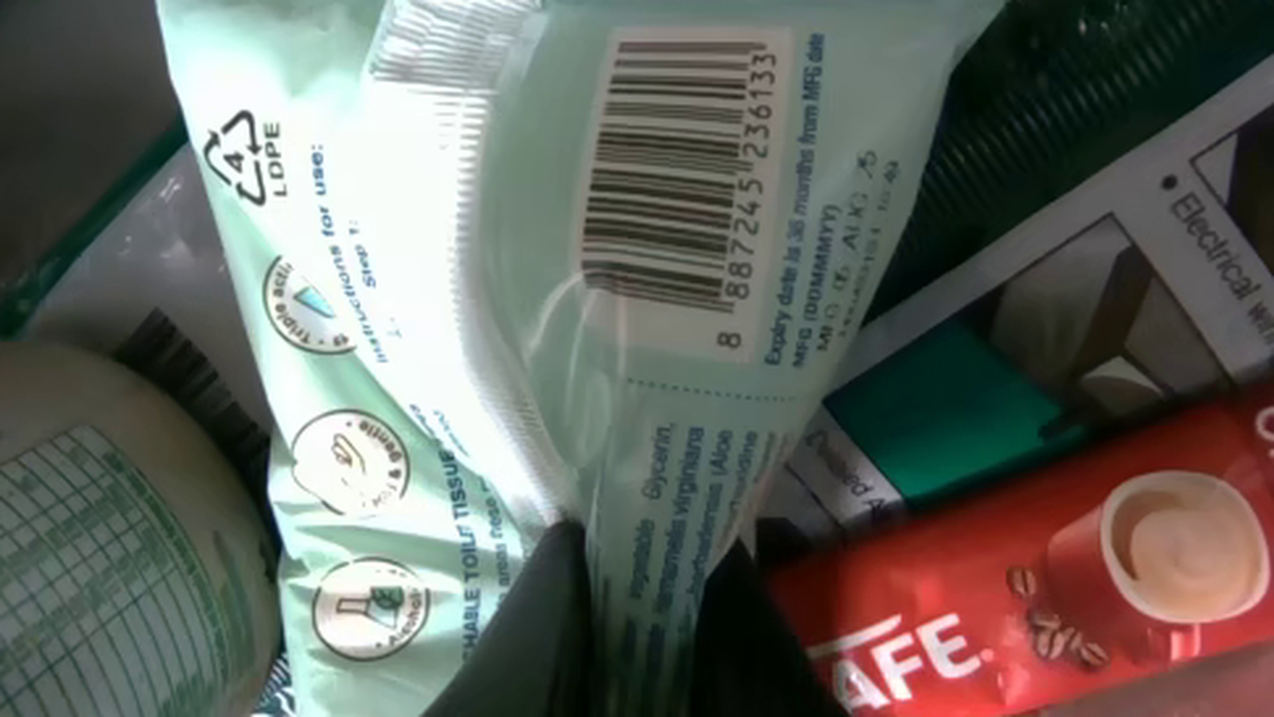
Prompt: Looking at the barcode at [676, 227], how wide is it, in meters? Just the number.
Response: 0.020

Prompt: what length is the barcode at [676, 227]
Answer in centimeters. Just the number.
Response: 2.9

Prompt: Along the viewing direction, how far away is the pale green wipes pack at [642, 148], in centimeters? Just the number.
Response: 9.1

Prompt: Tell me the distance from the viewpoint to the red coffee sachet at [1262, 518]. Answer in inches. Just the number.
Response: 3.7

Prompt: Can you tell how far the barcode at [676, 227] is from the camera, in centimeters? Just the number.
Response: 9.0

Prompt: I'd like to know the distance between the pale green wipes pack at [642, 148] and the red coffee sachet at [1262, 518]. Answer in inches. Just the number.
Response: 3.1

